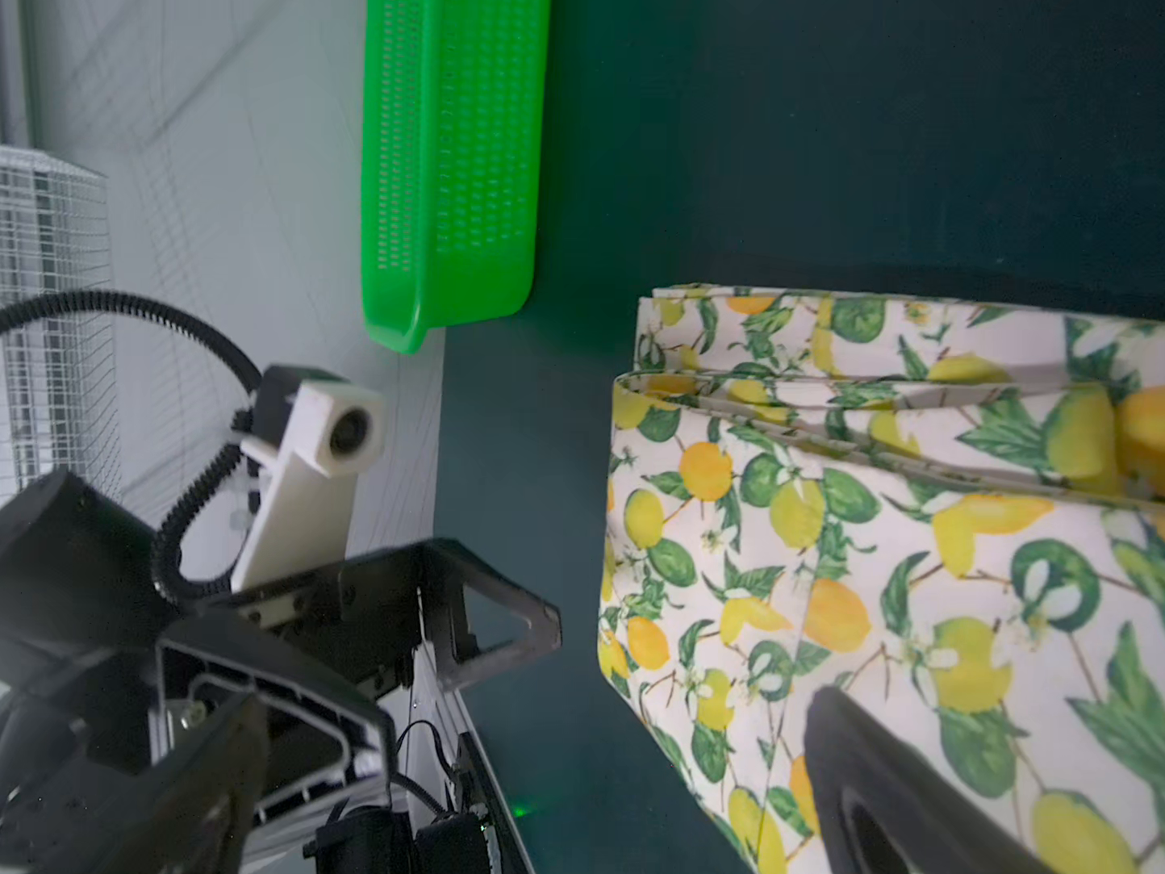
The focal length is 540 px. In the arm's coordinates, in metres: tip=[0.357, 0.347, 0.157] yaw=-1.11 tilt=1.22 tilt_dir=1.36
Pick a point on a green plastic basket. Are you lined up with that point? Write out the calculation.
Green plastic basket: pixel (457, 153)
Spot straight below the gripper: (926, 645)
Error right in the image ~ -0.222 m
Error up in the image ~ 0.246 m
Image right, in the arm's axes = (cos(yaw), sin(yaw)) = (cos(-1.11), sin(-1.11)) = (0.445, -0.896)
Image up, in the arm's axes = (-sin(yaw), cos(yaw)) = (0.896, 0.445)
Move = error right * image right + error up * image up = -0.222 * (0.445, -0.896) + 0.246 * (0.896, 0.445) = (0.122, 0.308) m
New position = tip + move = (0.357, 0.347) + (0.122, 0.308) = (0.479, 0.655) m
Length of the move = sqrt(0.122**2 + 0.308**2) = 0.331 m
Lined up (within 0.02 m)? 0.331 >= 0.02, so no
